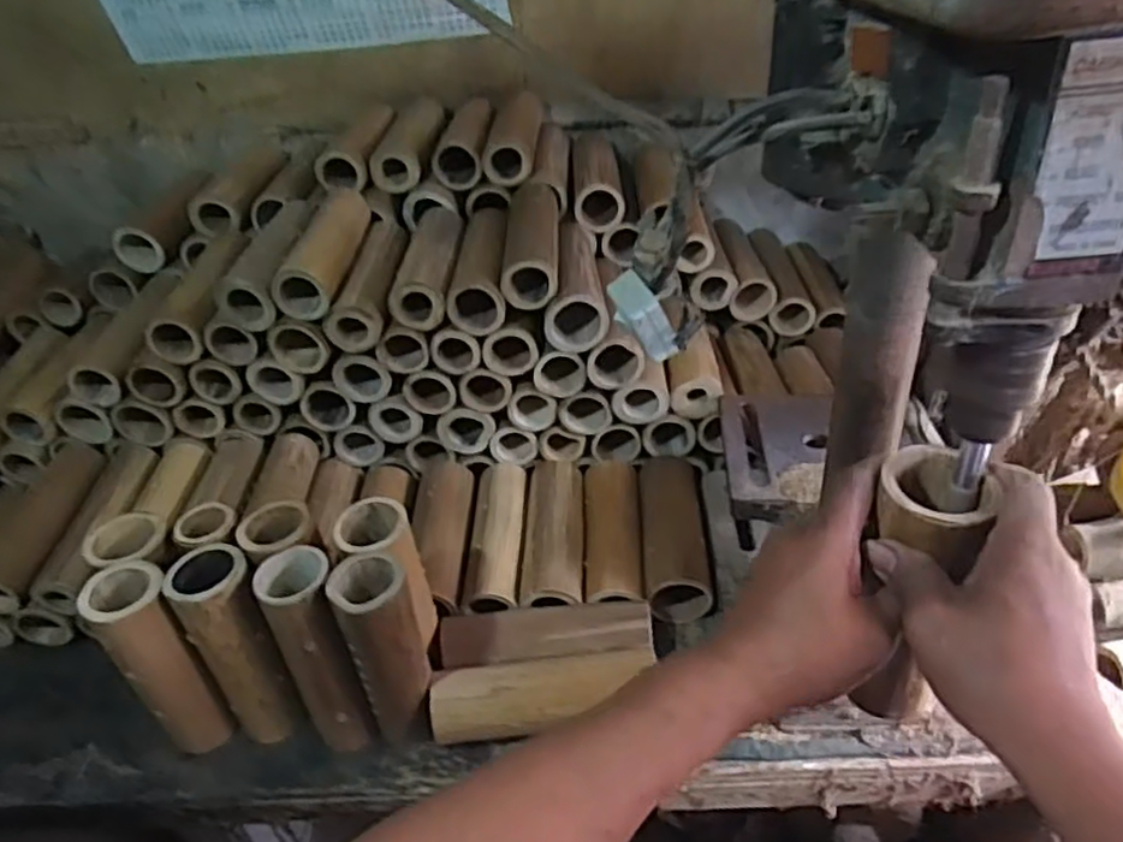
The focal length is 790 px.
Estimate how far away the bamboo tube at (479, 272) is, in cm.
79.2
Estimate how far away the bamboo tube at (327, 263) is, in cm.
77.8
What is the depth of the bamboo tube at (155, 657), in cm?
60.4
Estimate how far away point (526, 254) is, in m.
0.758
